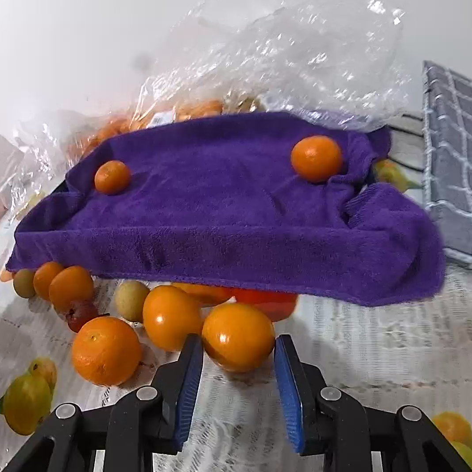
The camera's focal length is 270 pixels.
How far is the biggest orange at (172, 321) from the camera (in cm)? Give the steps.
Physical size ≈ 3.4 cm
Opposite edges: (172, 286), (172, 350)
Apparent size = 350 − 286 = 64 px
Distance from the camera = focal length × physical size / apparent size = 270 × 3.4 / 64 = 14.3 cm
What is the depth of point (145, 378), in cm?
13.7
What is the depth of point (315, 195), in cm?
19.9
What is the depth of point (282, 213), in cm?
19.1
